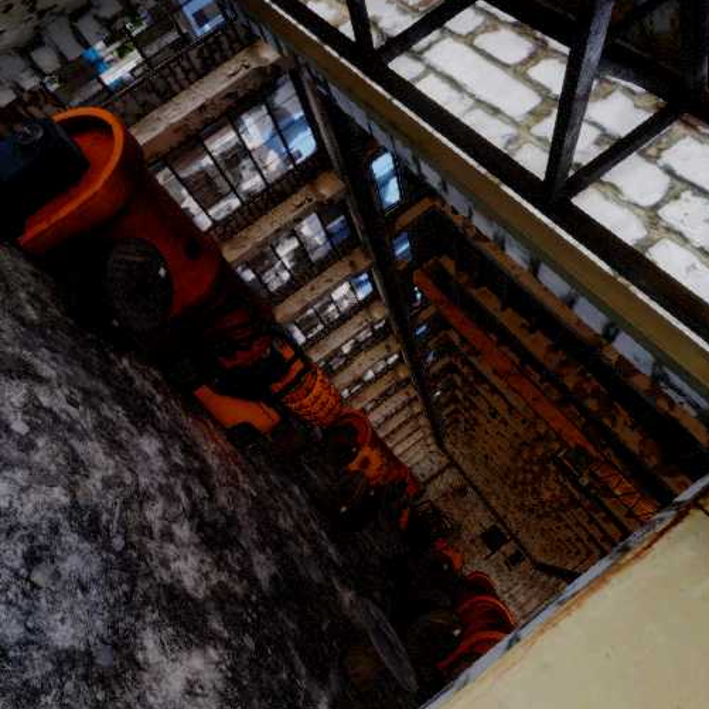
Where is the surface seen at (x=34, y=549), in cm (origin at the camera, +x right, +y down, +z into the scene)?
(-257, 157, 370)

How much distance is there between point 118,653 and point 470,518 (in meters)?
52.4

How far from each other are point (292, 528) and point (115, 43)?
5397 centimetres

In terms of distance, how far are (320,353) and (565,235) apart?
68.3 ft

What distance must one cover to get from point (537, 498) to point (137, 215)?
43251 millimetres

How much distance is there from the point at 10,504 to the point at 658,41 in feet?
17.2

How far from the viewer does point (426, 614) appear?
10.4 m

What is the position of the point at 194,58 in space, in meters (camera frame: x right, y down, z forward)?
(-3.68, -6.84, 10.47)

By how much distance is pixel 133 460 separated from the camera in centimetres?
580

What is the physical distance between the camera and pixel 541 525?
49.4 metres

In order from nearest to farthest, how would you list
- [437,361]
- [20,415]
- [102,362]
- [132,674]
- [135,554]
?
1. [132,674]
2. [20,415]
3. [135,554]
4. [102,362]
5. [437,361]

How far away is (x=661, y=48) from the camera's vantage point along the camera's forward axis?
2.05 meters

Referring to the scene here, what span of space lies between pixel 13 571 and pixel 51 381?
254cm

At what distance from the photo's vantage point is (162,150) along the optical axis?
10785 mm

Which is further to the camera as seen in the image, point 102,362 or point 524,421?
point 524,421

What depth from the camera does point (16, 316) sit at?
578cm

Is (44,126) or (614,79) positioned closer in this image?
(614,79)

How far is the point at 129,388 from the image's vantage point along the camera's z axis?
714 centimetres

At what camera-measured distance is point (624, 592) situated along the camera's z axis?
140cm

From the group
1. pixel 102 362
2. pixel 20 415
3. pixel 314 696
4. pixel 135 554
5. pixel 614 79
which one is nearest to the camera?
pixel 614 79

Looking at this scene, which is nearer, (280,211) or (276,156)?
(280,211)

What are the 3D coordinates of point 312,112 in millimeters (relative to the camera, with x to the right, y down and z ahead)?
(-1224, -7082, 13189)

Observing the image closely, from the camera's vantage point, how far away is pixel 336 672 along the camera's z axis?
687 centimetres
